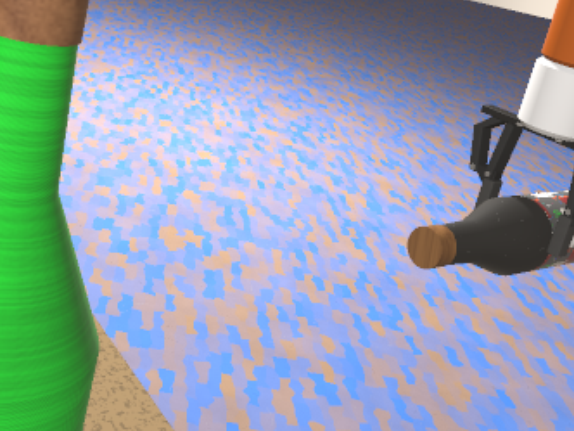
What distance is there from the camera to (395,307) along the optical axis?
84.4 cm

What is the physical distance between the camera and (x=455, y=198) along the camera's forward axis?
1.231m

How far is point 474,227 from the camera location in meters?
0.651

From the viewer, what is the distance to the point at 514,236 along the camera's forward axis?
66.3cm
